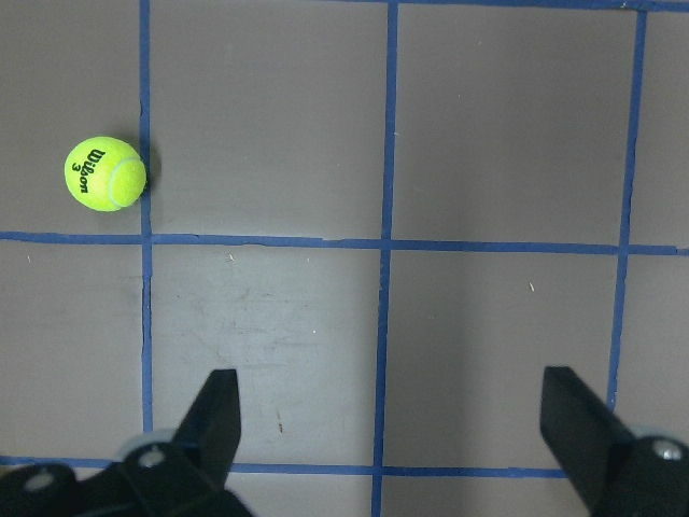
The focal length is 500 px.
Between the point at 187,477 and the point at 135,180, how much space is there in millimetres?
417

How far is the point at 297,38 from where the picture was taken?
485 mm

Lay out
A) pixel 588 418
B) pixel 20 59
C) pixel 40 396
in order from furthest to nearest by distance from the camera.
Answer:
pixel 40 396, pixel 20 59, pixel 588 418

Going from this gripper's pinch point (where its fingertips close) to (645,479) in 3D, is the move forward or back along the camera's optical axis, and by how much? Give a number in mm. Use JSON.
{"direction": "back", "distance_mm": 70}

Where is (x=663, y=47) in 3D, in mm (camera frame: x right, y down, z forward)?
(303, -204, 490)

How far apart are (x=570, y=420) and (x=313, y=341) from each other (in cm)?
40.3

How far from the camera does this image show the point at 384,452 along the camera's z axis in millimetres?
525

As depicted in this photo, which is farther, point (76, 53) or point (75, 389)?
point (75, 389)

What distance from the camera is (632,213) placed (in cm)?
50.5

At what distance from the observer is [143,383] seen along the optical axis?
51.5 cm

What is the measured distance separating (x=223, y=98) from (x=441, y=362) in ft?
1.120

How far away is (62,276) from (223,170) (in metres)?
0.194

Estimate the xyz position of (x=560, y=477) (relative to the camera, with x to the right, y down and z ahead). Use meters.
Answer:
(0.218, 0.233, 0.530)

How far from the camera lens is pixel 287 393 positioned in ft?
1.699

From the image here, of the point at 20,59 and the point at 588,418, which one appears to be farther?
the point at 20,59

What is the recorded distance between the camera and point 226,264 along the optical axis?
50.5cm

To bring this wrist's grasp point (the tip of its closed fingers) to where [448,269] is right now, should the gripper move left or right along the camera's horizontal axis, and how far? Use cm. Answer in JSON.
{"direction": "right", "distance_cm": 8.4}

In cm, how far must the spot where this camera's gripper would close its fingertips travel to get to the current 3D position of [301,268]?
35.3

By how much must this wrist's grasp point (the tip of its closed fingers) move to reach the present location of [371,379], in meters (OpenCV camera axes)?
(0.008, 0.088, 0.358)

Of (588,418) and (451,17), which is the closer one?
(588,418)

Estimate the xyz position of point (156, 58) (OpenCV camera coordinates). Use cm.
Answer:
(-19.0, -19.1, 48.5)

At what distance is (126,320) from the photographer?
1.669 ft

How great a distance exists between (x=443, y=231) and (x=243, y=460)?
1.029 ft

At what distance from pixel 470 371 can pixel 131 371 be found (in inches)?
13.66

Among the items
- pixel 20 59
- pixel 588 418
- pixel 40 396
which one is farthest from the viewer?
pixel 40 396

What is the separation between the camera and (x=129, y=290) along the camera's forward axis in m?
0.506

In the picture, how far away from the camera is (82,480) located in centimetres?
10.1
